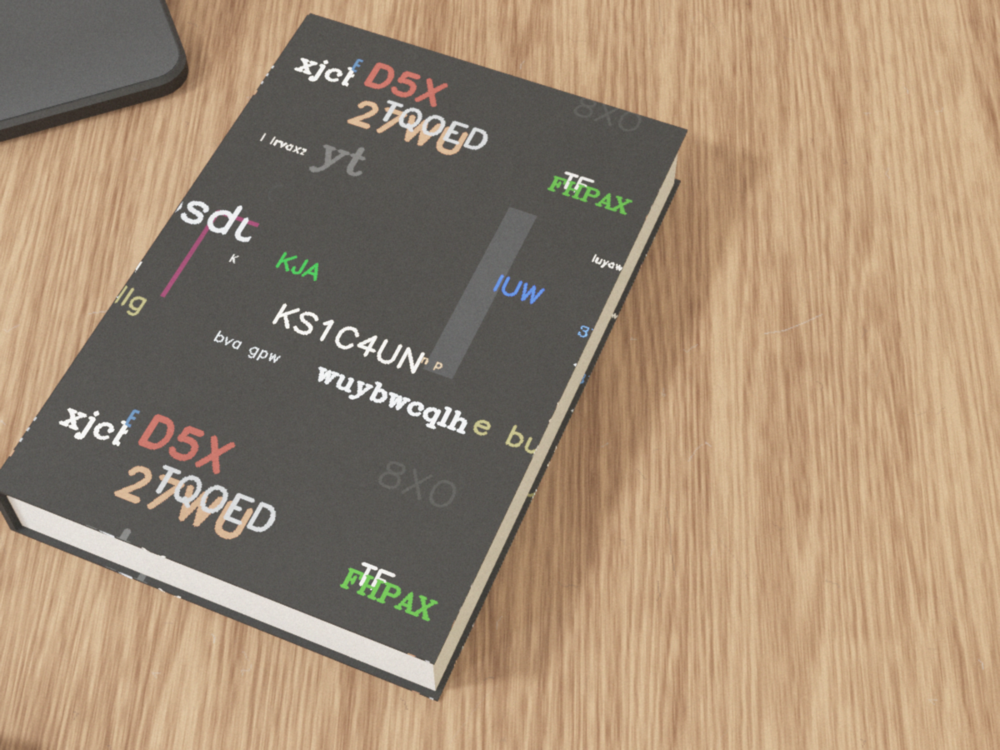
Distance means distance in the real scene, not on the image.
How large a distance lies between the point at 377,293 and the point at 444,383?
3.4 cm

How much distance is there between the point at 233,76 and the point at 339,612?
0.20 m

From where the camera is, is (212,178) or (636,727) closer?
(636,727)

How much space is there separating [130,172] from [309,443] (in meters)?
0.13

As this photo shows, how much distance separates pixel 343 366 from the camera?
16.60 inches

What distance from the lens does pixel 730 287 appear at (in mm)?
464

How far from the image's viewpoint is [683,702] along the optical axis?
396 millimetres

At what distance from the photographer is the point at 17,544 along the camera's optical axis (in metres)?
0.42

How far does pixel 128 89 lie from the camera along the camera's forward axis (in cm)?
49.6

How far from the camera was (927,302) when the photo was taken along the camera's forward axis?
1.511ft

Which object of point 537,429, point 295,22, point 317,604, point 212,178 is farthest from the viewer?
point 295,22

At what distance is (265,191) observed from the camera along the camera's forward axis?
17.85 inches

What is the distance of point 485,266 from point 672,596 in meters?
0.10

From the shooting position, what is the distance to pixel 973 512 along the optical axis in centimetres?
42.4

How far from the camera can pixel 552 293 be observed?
0.43m

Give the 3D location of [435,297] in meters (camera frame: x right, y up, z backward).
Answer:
(-0.017, 0.020, -0.433)

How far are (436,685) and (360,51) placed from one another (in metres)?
0.19

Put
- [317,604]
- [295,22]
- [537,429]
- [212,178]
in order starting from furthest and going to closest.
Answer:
[295,22]
[212,178]
[537,429]
[317,604]

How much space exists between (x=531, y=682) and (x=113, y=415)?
0.12 m

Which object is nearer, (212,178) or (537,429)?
(537,429)

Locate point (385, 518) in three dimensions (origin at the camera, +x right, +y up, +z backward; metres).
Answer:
(-0.028, -0.035, -0.398)

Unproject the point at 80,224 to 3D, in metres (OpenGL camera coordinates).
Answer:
(-0.122, 0.044, -0.477)

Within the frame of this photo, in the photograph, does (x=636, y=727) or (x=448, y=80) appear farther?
(x=448, y=80)
